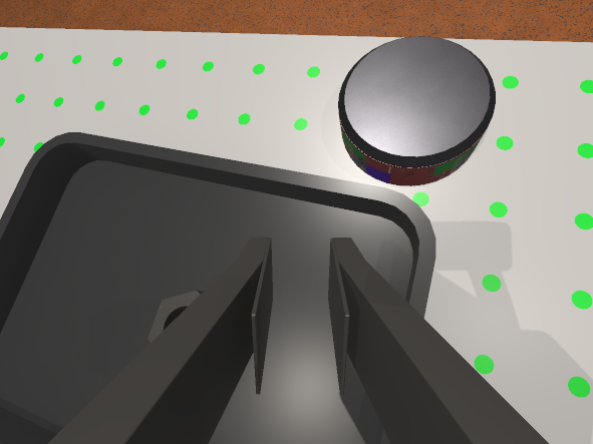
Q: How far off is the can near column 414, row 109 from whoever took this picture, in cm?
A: Around 18.7 centimeters.
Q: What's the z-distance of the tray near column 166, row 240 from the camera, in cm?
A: 23.3 centimeters or so.
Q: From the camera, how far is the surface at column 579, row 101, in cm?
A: 20.4 centimeters from the camera.
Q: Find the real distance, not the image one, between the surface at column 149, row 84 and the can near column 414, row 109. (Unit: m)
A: Estimated: 0.212 meters.
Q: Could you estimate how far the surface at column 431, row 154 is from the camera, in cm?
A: Looks like 17.8 centimeters.
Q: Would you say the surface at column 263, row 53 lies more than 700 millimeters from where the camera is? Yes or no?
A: No.
